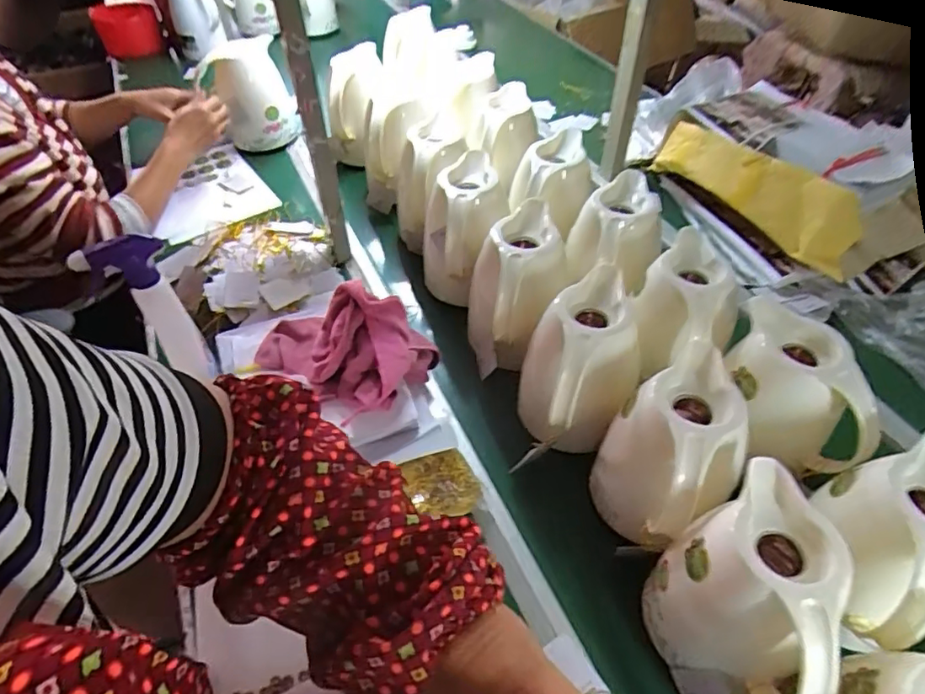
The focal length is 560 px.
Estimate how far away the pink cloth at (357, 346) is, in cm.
65.7
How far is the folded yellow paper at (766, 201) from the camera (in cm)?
93.8
